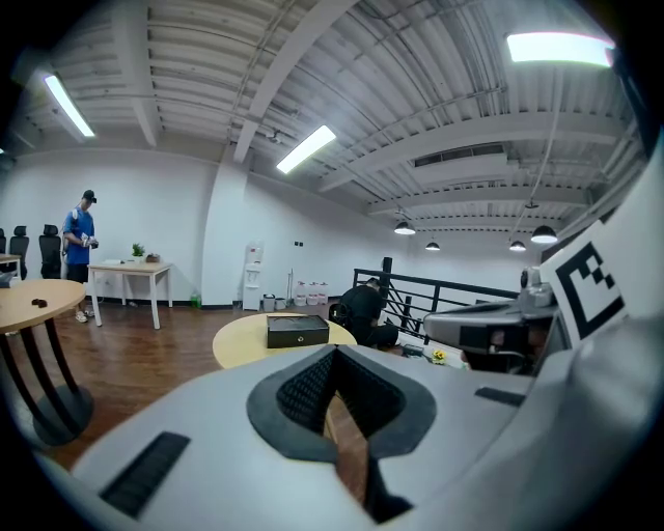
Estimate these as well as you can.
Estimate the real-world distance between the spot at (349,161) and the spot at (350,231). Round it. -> Around 1.9 m
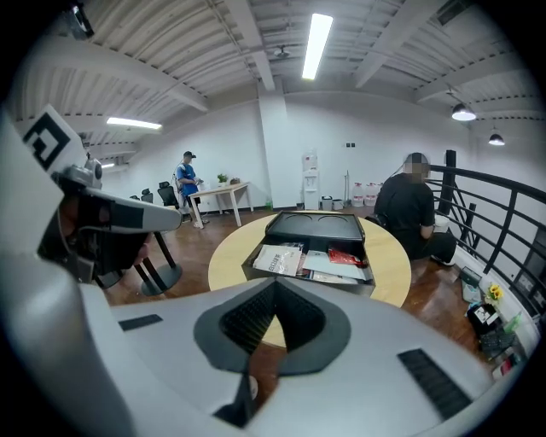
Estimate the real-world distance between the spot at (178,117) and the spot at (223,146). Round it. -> Around 1.7 m
